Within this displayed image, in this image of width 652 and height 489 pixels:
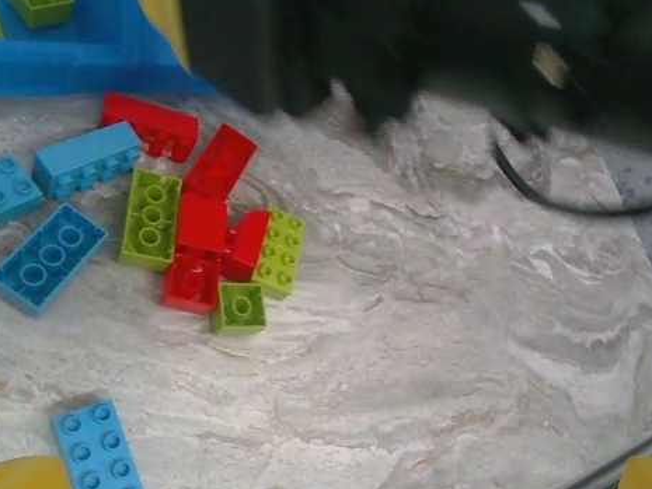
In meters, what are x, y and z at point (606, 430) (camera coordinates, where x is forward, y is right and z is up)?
(0.537, 0.284, -0.188)

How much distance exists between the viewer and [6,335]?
312mm

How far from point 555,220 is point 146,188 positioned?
1.544 feet

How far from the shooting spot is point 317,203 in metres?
0.468

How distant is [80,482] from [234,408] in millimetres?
105

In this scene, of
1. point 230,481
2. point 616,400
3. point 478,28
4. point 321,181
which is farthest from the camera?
point 616,400

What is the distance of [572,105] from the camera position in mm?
150

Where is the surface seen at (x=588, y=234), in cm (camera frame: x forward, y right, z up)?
(66.2, 31.8, 1.2)

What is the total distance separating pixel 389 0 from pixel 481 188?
467mm

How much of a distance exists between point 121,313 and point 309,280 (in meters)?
0.144

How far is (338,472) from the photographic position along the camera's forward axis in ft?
1.238

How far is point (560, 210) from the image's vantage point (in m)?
0.651

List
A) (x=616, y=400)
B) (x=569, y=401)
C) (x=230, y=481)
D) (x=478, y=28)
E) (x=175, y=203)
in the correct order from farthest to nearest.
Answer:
(x=616, y=400)
(x=569, y=401)
(x=175, y=203)
(x=230, y=481)
(x=478, y=28)

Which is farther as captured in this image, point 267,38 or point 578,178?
point 578,178

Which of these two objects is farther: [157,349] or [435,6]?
[157,349]

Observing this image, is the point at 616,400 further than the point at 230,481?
Yes

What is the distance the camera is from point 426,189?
0.545m

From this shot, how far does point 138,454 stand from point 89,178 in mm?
174

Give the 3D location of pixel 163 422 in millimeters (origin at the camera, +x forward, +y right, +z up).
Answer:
(334, -101, -110)

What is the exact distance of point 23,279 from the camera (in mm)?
308

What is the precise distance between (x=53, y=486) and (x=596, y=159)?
0.795 metres

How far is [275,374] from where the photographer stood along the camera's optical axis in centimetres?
38.4

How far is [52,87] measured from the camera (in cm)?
36.3
